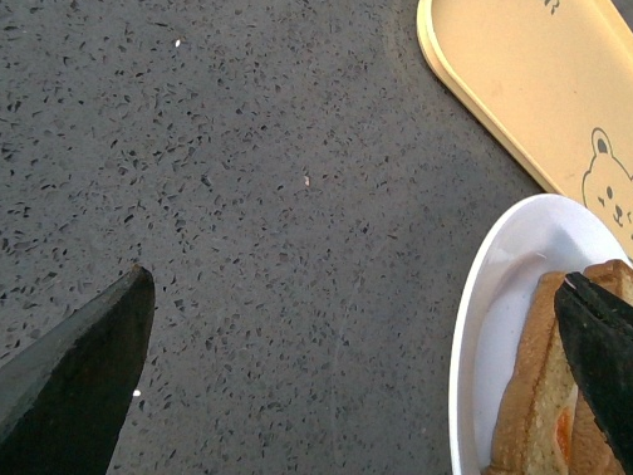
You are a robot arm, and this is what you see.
[request] How far past the fingertips, in the pointing direction, is the plate @ column 495, row 326, in meters? Leave out the unit.
[reply] 0.10
[request] Compute the x-y correction (tool frame, no approach) needed to point the gripper at the plate @ column 495, row 326. In meters, please. Leave out the unit. Positive means left and down.
[reply] [-0.08, +0.12]
